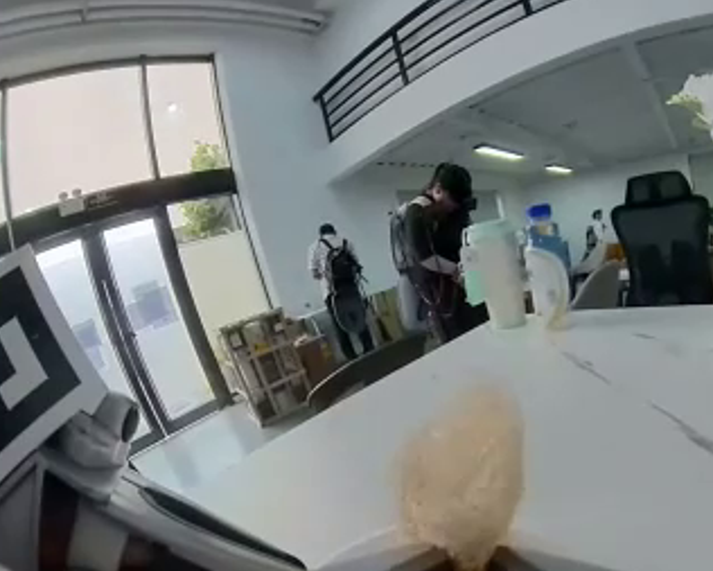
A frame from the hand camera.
Query: What's the camera's distance to the spot at pixel (294,517)? Round it.
Result: 0.2 m
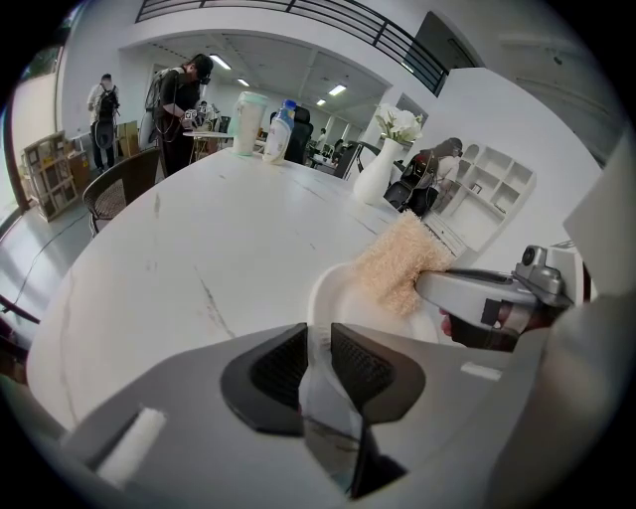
Query: What's the camera's distance to the spot at pixel (208,182)? Round it.
Result: 0.2 m
